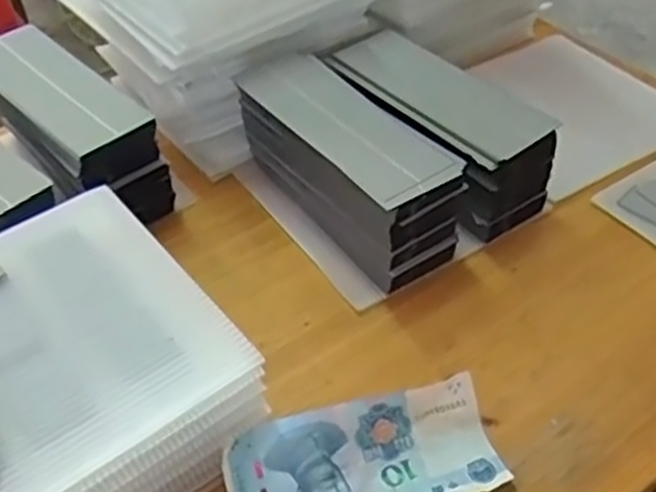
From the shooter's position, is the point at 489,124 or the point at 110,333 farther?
the point at 489,124

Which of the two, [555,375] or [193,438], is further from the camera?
[555,375]

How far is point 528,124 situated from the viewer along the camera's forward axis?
46.4 centimetres

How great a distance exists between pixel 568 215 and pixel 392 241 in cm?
14.9

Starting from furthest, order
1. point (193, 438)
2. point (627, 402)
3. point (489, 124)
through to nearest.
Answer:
1. point (489, 124)
2. point (627, 402)
3. point (193, 438)

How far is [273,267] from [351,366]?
9.5 cm

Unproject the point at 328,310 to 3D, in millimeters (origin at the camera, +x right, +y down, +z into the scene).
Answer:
(0, 39, 471)

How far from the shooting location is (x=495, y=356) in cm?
44.0

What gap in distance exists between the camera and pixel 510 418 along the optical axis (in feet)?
1.347

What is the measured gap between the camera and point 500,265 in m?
0.496

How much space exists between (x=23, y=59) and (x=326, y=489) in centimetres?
34.5

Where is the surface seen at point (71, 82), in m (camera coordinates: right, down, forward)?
(-0.165, -0.105, 0.505)

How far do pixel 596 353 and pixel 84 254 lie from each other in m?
0.289

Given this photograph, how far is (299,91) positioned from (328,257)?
106mm

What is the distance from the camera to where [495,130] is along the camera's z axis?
1.523ft

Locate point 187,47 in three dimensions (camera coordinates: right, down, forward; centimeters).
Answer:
(-8.5, -12.0, 47.1)

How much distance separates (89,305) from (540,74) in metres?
0.399

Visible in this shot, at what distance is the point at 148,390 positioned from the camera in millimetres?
351

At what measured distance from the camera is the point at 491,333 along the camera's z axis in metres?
0.453

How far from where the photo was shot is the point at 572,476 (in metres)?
0.384

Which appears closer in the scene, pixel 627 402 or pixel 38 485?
pixel 38 485

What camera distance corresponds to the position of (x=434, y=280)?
0.486 meters

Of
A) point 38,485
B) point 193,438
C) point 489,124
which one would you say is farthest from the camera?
point 489,124
